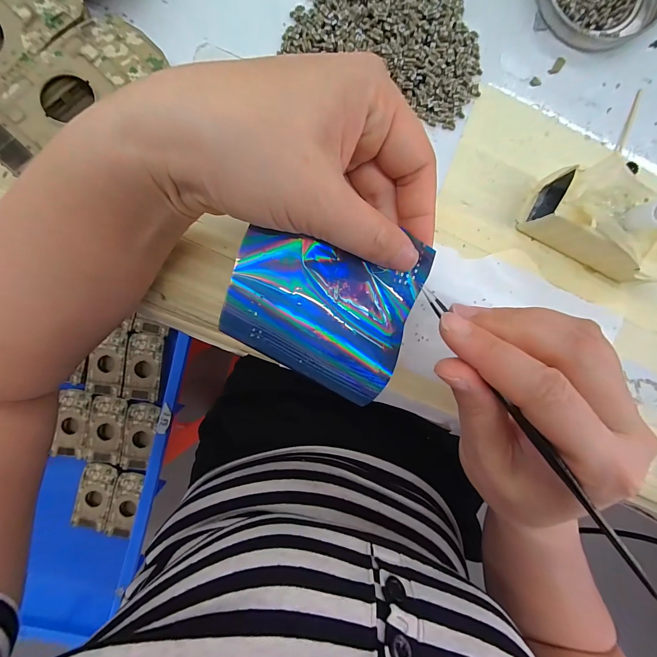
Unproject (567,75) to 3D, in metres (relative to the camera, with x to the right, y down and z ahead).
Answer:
(0.148, -0.156, 0.194)

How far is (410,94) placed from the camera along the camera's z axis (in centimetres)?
18.4

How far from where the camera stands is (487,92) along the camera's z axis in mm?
192

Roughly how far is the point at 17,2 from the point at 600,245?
325 mm

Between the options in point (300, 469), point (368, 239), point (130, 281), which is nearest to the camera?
point (368, 239)

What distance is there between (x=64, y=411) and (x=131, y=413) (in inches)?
3.91

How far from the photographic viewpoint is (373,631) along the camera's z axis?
6.25 inches

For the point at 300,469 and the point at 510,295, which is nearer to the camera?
the point at 510,295

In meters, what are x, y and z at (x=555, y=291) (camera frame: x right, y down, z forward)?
(0.143, -0.023, 0.199)

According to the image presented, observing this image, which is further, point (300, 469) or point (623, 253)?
point (300, 469)

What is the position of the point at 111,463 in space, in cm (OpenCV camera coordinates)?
(-32.0, 19.9, 46.3)

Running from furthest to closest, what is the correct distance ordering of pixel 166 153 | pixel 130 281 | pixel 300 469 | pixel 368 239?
1. pixel 300 469
2. pixel 130 281
3. pixel 368 239
4. pixel 166 153

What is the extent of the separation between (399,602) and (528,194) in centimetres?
24.9

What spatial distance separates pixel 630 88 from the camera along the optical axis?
0.644ft

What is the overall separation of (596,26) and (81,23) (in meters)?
0.29

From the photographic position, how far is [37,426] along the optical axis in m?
0.19

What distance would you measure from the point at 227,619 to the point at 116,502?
446 millimetres

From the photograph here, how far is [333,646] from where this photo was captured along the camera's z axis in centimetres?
14.8

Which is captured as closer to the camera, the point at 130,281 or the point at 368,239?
the point at 368,239

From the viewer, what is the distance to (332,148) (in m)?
0.12

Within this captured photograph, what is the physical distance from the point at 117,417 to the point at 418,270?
493 mm

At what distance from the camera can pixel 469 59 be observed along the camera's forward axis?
0.19 metres

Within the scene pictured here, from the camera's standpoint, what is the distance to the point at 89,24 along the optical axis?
15.9 centimetres
